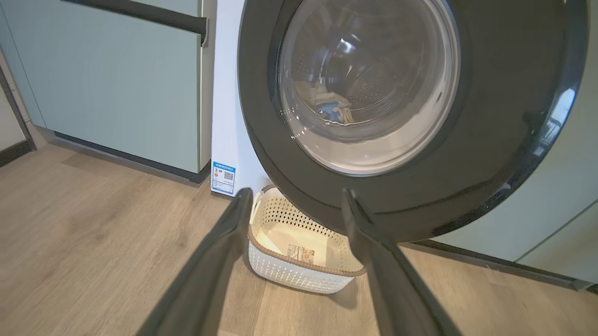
The spot at 544,197 vs the door at 490,116: is the first one nearer the camera?
A) No
B) Yes
A
Next, the distance between the cream basket at 299,277 and the door at 490,116.
A) 18.0 in
B) 35.4 in
C) 69.8 in
D) 9.1 in
A
What is the direct line distance between the spot at 377,280 and the spot at 436,225?
A) 6.3 in
B) 10.1 in
C) 3.9 in
D) 2.5 in
B
